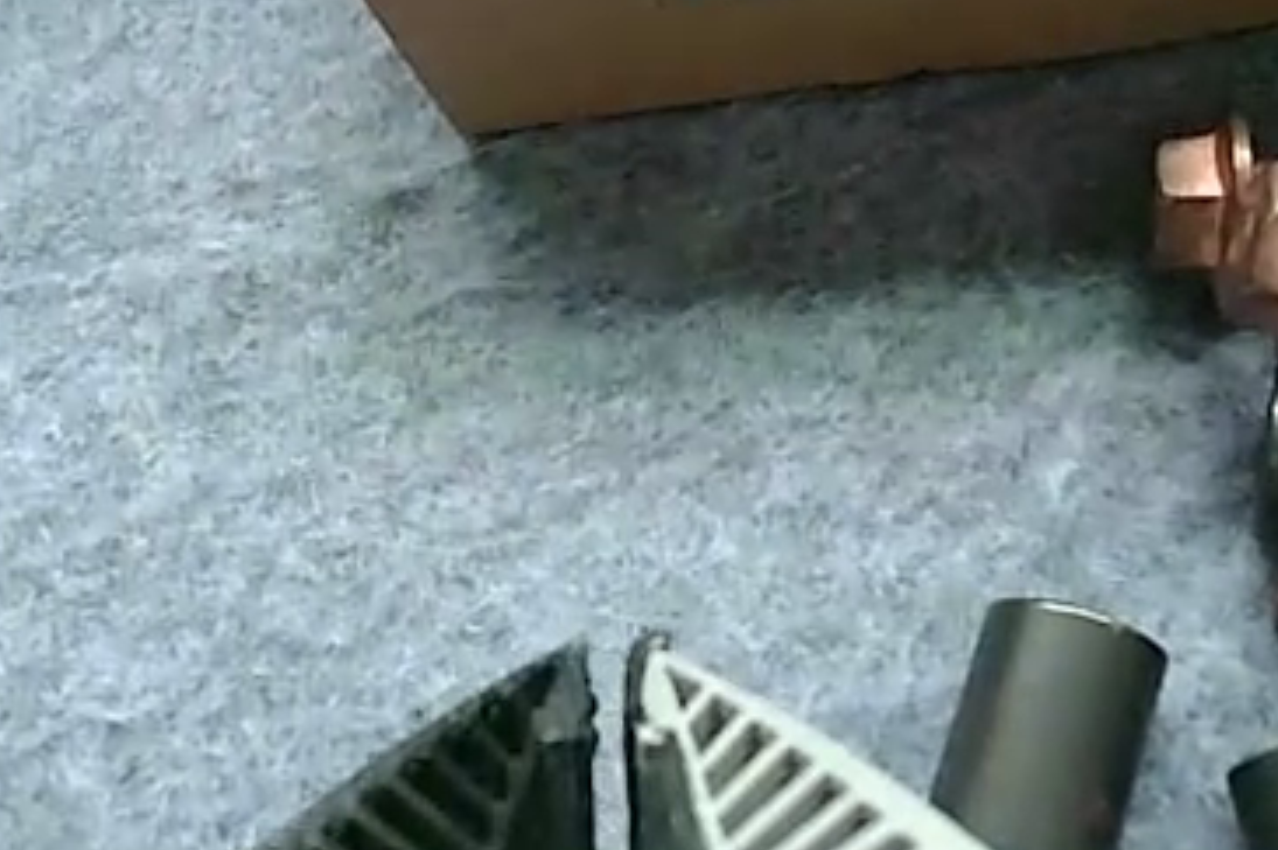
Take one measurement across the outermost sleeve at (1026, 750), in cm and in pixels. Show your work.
Real size: about 1.7 cm
Edge pixels: (950, 730), (1133, 780)
Apparent size = sqrt((1133 - 950)^2 + (780 - 730)^2) = 190 px
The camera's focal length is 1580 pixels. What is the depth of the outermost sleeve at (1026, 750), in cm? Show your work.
Depth = focal length * real size / apparent size = 1580 * 1.7 / 190 = 14.1 cm
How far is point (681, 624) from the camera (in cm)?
17.2
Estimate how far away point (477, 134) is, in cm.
19.9
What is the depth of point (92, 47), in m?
0.225
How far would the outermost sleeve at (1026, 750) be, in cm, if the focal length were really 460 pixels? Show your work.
Depth = focal length * real size / apparent size = 460 * 1.7 / 190 = 4.1 cm
